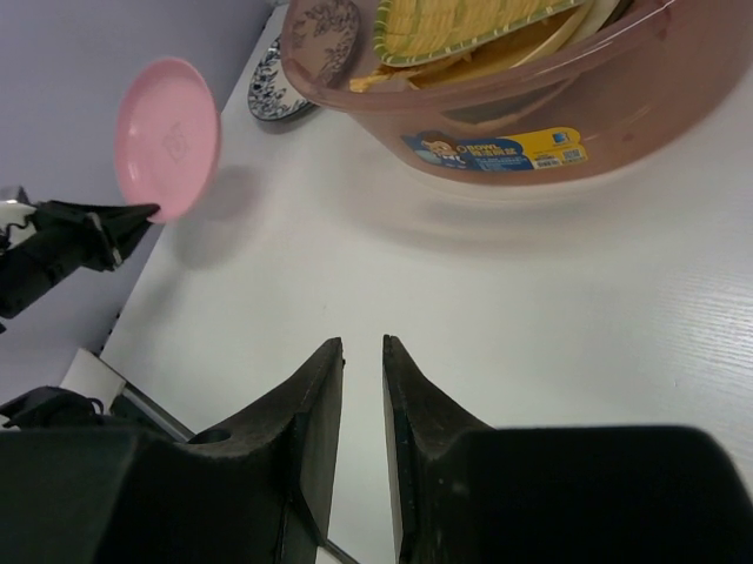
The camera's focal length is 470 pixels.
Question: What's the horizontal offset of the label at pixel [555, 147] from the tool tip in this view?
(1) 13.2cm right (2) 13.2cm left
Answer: (1) 13.2cm right

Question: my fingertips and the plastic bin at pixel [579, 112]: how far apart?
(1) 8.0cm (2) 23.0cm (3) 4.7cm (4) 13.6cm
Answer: (2) 23.0cm

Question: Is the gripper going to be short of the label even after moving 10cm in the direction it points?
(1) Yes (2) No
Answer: (1) Yes

